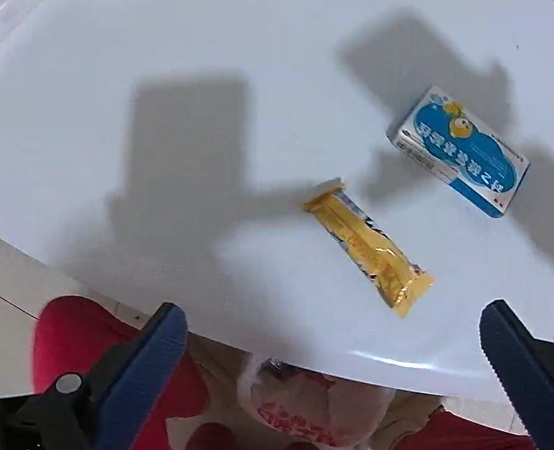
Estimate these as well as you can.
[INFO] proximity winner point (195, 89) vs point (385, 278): point (385, 278)
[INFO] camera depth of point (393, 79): 11.8 inches
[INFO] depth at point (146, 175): 11.6 inches
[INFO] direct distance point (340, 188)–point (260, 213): 2.5 inches
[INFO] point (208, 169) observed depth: 11.5 inches
